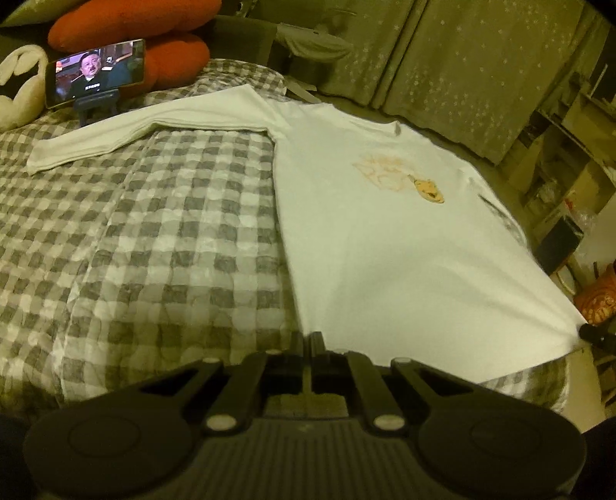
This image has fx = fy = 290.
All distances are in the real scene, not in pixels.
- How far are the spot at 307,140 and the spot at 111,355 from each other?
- 338 millimetres
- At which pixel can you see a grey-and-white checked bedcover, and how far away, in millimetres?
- 134,250, 201 millimetres
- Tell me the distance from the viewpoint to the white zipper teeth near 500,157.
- No white zipper teeth in view
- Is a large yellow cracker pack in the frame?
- No
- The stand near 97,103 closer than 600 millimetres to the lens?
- Yes
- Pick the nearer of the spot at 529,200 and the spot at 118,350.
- The spot at 118,350
